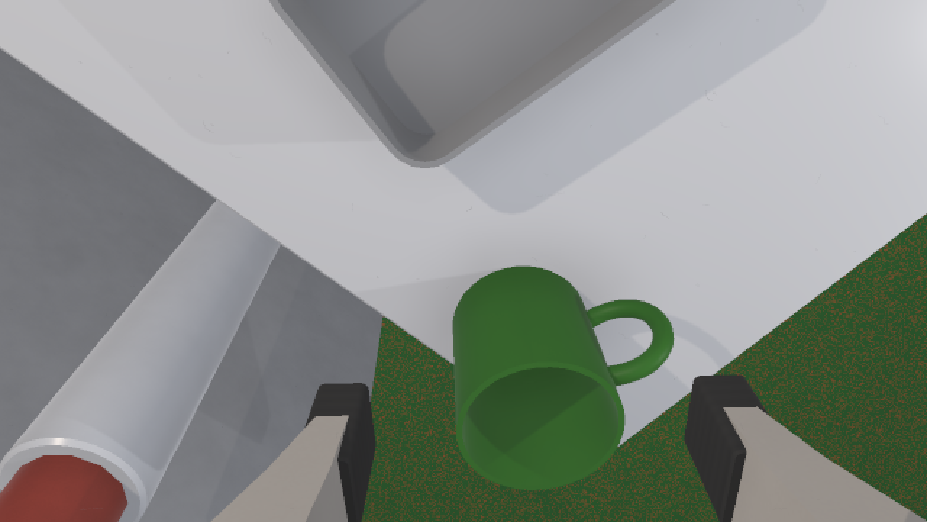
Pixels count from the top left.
- Is the mug near <542, 405> located on the left relative to the gripper in this image? (yes/no)
- No
- Is the surface at <865, 122> located on the left relative to the gripper in this image? (yes/no)
- No
- Is the surface at <724, 12> located on the left relative to the gripper in this image? (yes/no)
- No
- How much space is there between your fingertips and the surface at <520, 287> in cm?
- 19.6 centimeters
